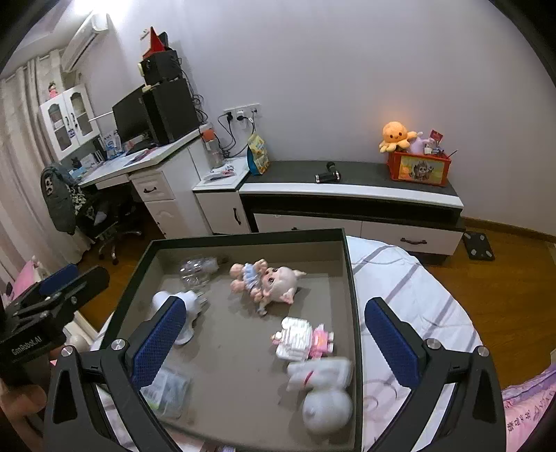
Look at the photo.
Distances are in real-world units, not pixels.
Question: Calculate the distance from point (x=161, y=195) to point (x=197, y=374). Roughly is fine. Write numbers in words.
Answer: One hundred seven centimetres

Question: How far off is point (x=161, y=195) from whoever took this picture? Roughly is fine. Write numbers in words.
Answer: One hundred four centimetres

Question: How far away does point (x=347, y=163) sit from the point where this was shot? Roughly is fine. Write numbers in words.
Answer: One hundred eleven centimetres

Question: Work out which of point (x=382, y=317) and point (x=265, y=279) is closer to the camera.
Answer: Point (x=382, y=317)

Question: Estimate depth: point (x=316, y=231). Roughly is fine. Write numbers in words.
Answer: Twenty-five centimetres

